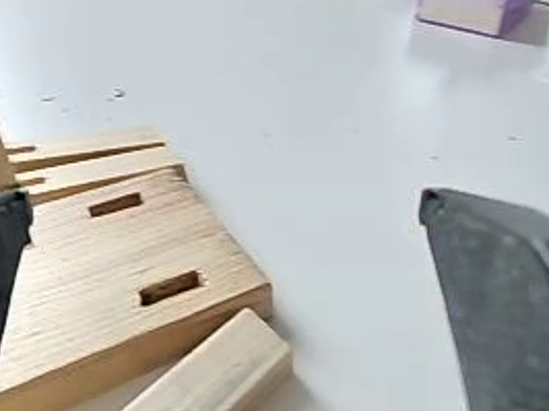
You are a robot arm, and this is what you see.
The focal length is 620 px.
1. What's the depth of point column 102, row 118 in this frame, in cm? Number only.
52.6
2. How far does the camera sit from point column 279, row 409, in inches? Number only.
11.7
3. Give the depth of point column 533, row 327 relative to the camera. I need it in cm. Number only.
7.3
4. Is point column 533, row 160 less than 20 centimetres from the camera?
no
